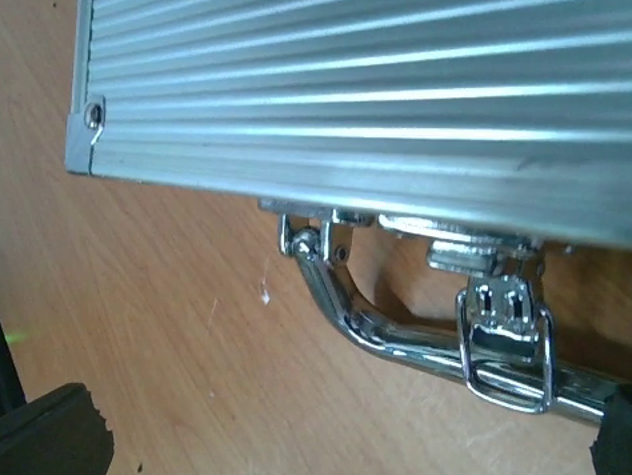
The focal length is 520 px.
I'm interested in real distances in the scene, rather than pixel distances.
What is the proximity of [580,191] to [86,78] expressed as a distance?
11.9 cm

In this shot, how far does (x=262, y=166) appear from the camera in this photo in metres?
0.088

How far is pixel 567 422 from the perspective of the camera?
112mm

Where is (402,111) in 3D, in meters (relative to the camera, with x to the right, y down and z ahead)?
(0.012, -0.017, 0.070)

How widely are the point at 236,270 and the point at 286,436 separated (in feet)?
0.195

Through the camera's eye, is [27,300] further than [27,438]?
Yes

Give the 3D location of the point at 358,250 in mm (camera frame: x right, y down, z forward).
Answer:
(12, 4, 151)

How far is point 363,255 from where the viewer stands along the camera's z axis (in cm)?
15.0

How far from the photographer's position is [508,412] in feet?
0.397

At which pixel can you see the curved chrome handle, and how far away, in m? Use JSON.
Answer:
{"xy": [376, 324], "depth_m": 0.139}

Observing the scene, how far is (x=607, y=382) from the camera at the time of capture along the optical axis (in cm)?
10.0

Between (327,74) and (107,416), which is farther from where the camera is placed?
(107,416)

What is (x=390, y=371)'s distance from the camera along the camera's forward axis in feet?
0.473

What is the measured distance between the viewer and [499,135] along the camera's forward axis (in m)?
0.061

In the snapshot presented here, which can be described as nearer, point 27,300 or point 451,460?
point 451,460

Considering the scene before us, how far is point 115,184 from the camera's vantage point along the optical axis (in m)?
0.254

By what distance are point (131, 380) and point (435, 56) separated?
220mm

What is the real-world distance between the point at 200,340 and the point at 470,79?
6.55 inches
